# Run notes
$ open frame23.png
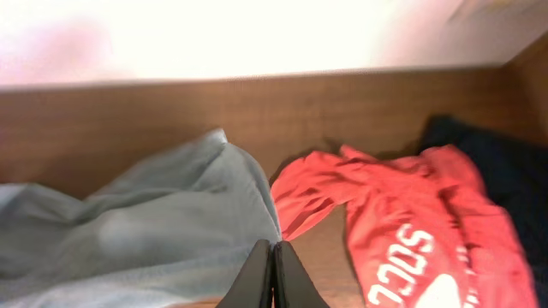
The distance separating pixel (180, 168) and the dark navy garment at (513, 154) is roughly 620 millimeters.
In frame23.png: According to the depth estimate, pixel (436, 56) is 575 millimeters from the camera.
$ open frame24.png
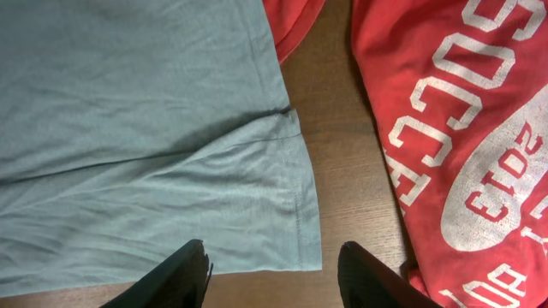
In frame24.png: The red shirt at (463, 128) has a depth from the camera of 215 millimeters.
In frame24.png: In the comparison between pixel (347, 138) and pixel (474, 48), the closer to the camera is pixel (474, 48).
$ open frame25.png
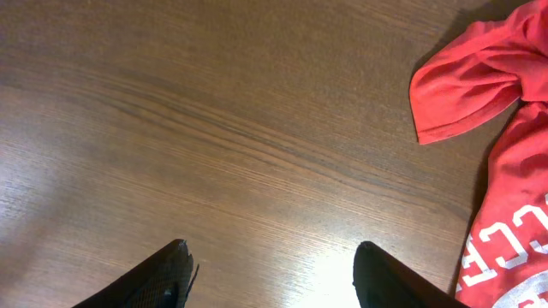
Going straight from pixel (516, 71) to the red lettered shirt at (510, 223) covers 161 millimeters.
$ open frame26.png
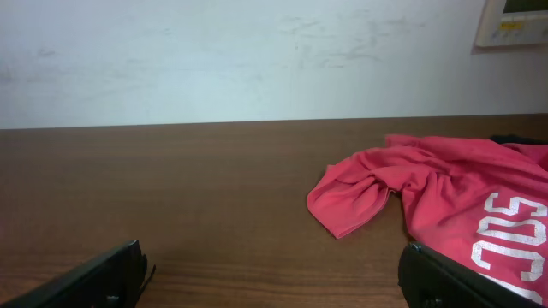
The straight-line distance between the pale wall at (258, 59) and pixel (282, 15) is 96 millimeters.
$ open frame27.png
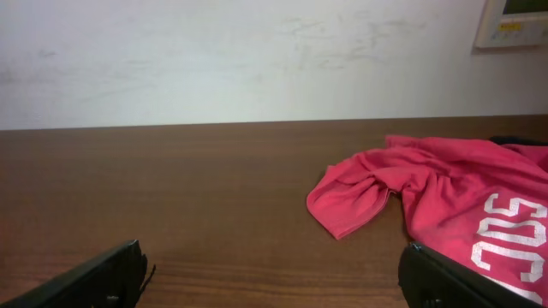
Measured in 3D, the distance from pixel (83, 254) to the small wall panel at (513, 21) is 739 millimeters.
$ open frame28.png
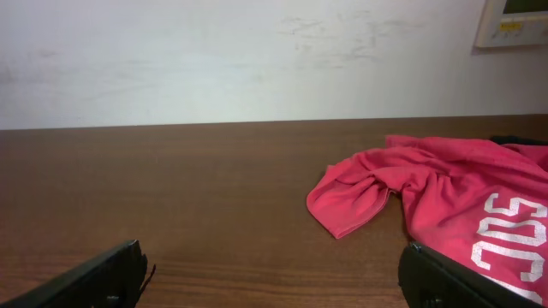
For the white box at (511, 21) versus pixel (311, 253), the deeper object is the white box at (511, 21).
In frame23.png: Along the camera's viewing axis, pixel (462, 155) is 509 millimeters out.
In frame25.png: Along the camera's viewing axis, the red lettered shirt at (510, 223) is 299 millimeters out.
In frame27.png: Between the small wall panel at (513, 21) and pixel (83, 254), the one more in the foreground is pixel (83, 254).
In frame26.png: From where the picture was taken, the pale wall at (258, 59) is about 568 millimeters away.
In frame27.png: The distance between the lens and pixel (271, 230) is 337 millimeters.
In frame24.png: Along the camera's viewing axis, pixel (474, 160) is 214 millimeters out.
